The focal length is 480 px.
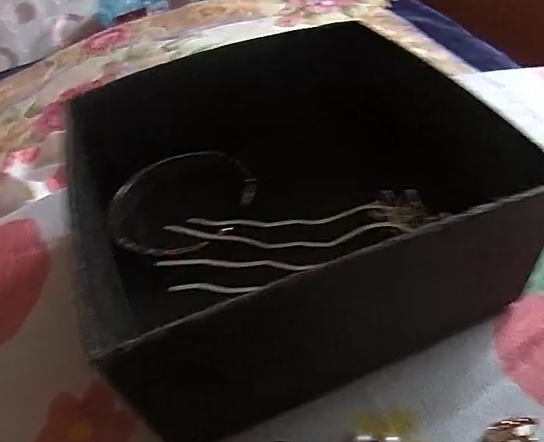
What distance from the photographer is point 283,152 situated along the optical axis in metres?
0.21

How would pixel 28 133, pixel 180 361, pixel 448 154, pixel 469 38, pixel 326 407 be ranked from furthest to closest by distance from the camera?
pixel 469 38
pixel 28 133
pixel 448 154
pixel 326 407
pixel 180 361

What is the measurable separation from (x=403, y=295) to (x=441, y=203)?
6.9 centimetres

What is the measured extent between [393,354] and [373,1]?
1.20 m

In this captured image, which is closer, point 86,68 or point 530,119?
point 530,119

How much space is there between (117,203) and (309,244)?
0.08 m

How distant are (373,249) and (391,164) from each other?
0.10m

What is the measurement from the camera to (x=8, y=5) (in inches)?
58.93

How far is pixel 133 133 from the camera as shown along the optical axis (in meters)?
0.19

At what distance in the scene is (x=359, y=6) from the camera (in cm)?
112.7

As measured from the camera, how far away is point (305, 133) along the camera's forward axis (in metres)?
0.21

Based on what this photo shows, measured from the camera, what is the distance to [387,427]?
0.12 meters

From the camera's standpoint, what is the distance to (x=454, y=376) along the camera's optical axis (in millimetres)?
131

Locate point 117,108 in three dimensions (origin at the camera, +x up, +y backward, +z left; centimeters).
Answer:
(4.7, -17.9, 6.1)

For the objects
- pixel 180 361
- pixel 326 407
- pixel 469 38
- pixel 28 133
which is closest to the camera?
pixel 180 361

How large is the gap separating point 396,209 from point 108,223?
0.11m

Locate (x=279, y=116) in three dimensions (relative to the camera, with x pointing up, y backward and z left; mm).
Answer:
(47, -207, -3)

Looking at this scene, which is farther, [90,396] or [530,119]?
[530,119]

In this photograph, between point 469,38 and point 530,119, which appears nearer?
point 530,119

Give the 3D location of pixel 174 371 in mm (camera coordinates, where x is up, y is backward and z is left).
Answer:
(-30, -94, 21)

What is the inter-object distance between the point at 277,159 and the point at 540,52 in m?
1.48

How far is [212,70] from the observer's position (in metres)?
0.19

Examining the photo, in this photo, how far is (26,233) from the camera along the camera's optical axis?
204mm
